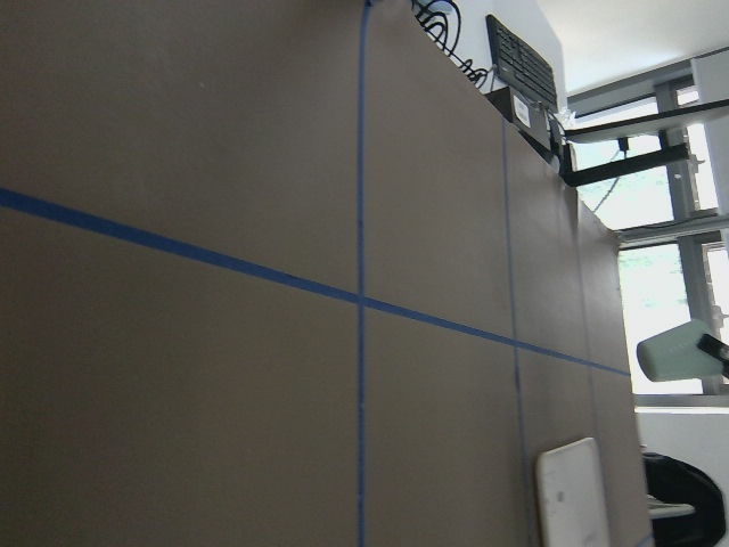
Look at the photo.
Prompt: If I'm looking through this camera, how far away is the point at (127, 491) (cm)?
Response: 32.1 centimeters.

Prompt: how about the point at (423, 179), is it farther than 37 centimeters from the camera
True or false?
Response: True.

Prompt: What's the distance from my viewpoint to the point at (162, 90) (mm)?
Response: 400 millimeters.

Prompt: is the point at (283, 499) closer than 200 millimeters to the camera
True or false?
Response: False.

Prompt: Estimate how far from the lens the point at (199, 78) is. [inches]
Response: 16.8 inches.

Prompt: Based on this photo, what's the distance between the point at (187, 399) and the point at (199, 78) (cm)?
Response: 25.2 centimeters.

